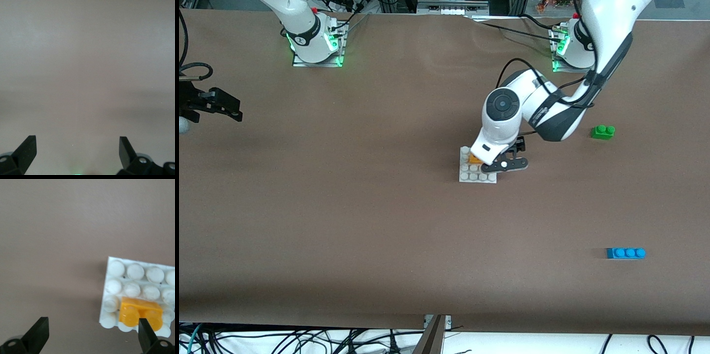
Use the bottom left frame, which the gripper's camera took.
fingertips—the yellow block at (141, 314) distance?
From the fingertips, the distance to the yellow block at (141, 314) comes to 9.2 centimetres.

